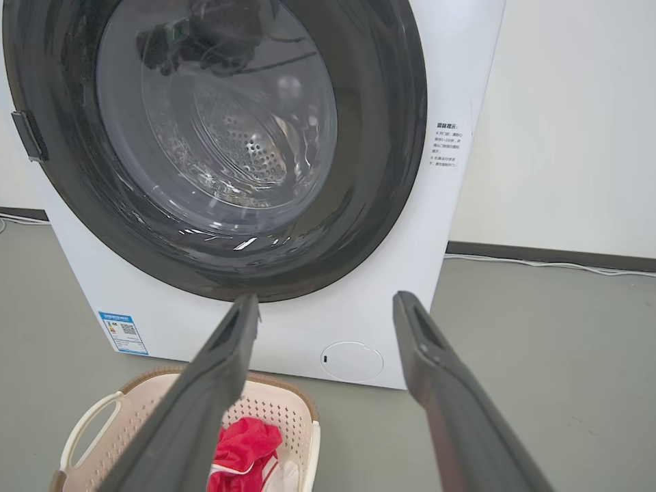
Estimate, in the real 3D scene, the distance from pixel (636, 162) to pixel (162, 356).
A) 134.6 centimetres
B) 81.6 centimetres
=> A
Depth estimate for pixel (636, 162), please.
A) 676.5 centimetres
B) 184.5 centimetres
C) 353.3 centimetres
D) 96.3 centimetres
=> D
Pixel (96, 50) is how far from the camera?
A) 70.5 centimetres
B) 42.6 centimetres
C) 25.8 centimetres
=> B
